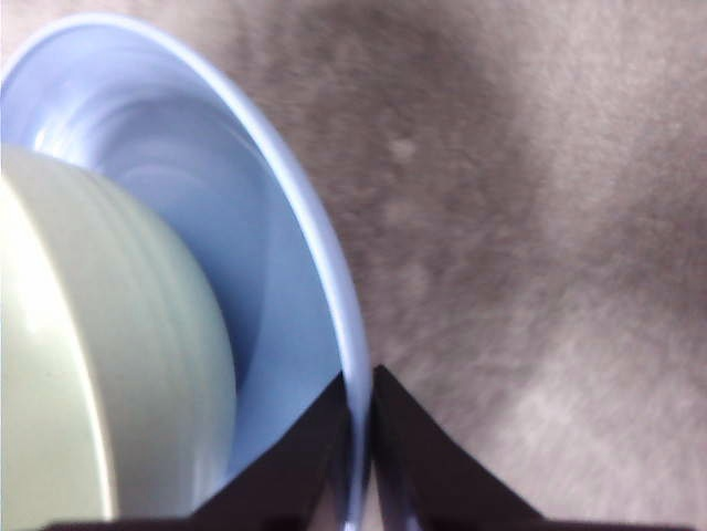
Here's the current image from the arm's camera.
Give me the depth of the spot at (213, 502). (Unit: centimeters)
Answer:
That's 7.0 cm.
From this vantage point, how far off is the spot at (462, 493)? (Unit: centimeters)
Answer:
Looks like 7.1 cm.
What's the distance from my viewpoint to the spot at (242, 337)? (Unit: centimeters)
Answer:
Looks like 15.4 cm.
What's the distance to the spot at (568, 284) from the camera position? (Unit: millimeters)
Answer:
Estimated at 137 mm.
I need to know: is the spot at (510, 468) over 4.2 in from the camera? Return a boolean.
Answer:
true
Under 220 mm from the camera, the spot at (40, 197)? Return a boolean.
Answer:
true
